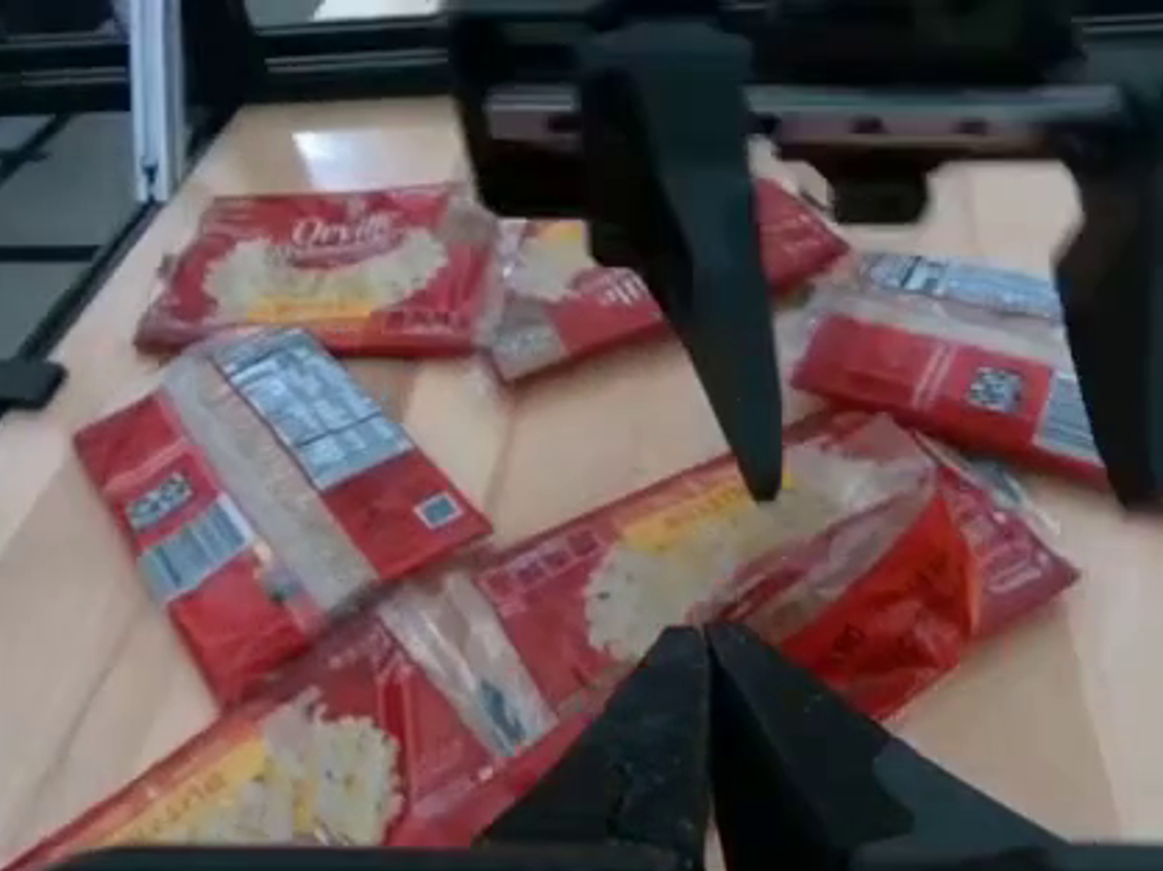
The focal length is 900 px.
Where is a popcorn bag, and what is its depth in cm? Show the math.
Position in the image: (279, 499)
Opposite edges: (142, 572), (380, 413)
Span in the image = sqrt((380 - 142)**2 + (572 - 413)**2) = 286 px
Real span ~ 10.0 cm
Depth = focal length * real span / span in the image = 900 * 10.0 / 286 = 31.5 cm
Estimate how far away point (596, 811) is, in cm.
6.2
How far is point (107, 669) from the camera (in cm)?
29.8
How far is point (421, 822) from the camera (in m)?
0.24
